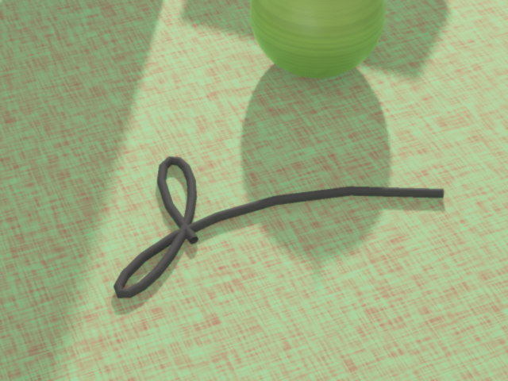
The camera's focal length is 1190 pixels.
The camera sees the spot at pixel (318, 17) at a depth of 60 centimetres.
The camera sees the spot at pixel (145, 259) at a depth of 54 centimetres.
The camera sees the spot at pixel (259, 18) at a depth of 61 centimetres.
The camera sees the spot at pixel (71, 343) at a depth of 50 centimetres.
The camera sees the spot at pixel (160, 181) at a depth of 57 centimetres.
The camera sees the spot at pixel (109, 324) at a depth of 51 centimetres.
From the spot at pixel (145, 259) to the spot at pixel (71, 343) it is 5 centimetres.
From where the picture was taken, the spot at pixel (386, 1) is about 70 centimetres away.
